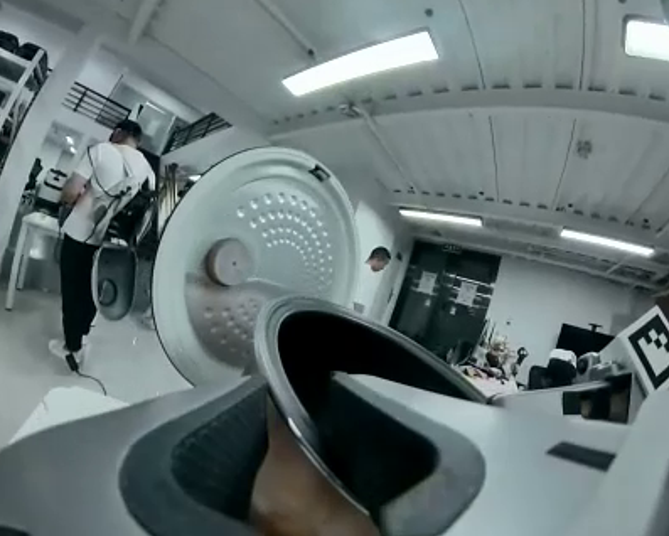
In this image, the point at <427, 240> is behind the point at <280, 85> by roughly 287 cm.
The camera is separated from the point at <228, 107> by 256 cm.
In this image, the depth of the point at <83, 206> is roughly 94 cm.
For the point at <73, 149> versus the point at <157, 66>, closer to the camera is the point at <157, 66>.
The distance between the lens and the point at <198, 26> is 151 cm.
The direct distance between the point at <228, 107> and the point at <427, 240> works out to 428 cm.
